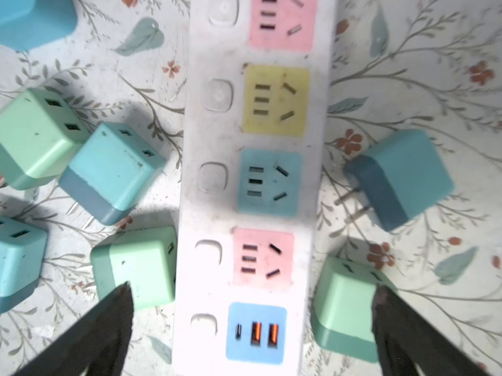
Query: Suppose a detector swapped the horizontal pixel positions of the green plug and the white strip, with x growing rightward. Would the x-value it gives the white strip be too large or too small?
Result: too large
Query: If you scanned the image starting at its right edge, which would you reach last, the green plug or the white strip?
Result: the white strip
